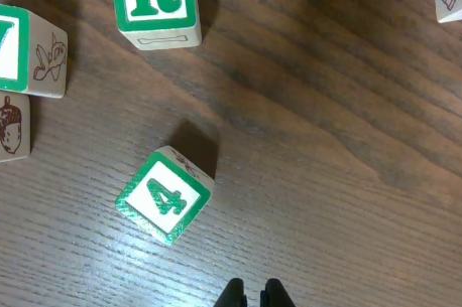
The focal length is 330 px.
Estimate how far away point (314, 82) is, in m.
0.161
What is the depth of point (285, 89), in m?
0.160
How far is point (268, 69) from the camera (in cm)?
15.8
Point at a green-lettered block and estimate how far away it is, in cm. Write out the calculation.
Pixel: (162, 199)
Opposite edges: (138, 172), (194, 217)
Size in pixels = sqrt((194 - 138)^2 + (217 - 172)^2) = 72 px
Real size ≈ 2.9 cm
Distance from the camera = focal length * real size / size in pixels = 330 * 2.9 / 72 = 13.3 cm
